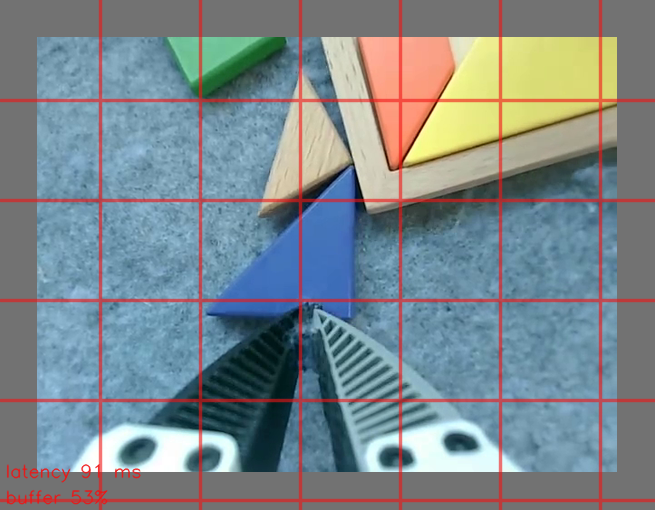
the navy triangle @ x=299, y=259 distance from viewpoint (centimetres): 12
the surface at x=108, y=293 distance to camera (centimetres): 14
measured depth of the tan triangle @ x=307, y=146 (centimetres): 13
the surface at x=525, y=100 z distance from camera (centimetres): 12
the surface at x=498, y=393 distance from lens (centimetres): 12
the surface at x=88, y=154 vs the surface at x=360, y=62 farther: surface at x=88, y=154
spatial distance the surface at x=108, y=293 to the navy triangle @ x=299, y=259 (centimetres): 7
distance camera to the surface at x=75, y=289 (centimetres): 14
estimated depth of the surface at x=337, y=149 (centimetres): 12
